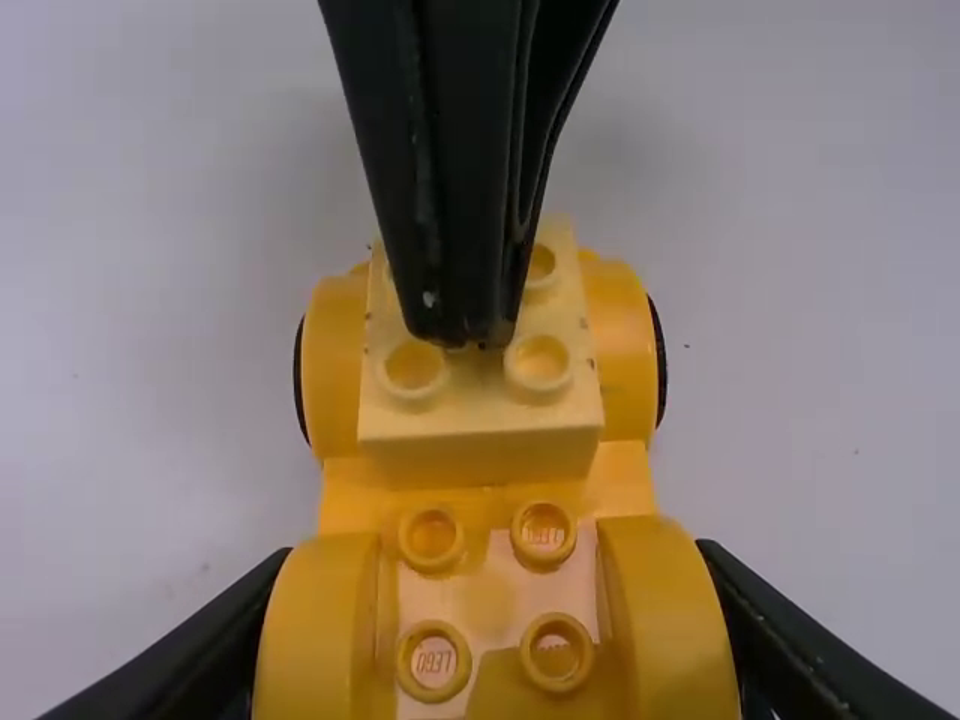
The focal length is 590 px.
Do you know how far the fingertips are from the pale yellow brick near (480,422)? Approx. 3.3 centimetres
